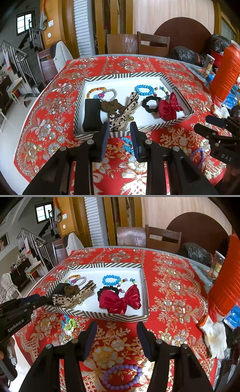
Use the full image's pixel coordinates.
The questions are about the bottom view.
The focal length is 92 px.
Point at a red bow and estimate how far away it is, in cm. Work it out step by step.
Position in the image: (120, 300)
Edge pixels: (98, 301), (140, 298)
Size in pixels = sqrt((140 - 98)**2 + (301 - 298)**2) = 42 px
Actual size ~ 10.8 cm
Distance from the camera = focal length * actual size / size in pixels = 92 * 10.8 / 42 = 23.7 cm
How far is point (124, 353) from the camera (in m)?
0.166
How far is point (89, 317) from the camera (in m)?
0.221
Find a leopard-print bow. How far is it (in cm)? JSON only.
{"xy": [70, 299], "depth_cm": 24.3}
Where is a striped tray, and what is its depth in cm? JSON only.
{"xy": [105, 315], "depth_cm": 19.8}
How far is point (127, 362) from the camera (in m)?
0.152
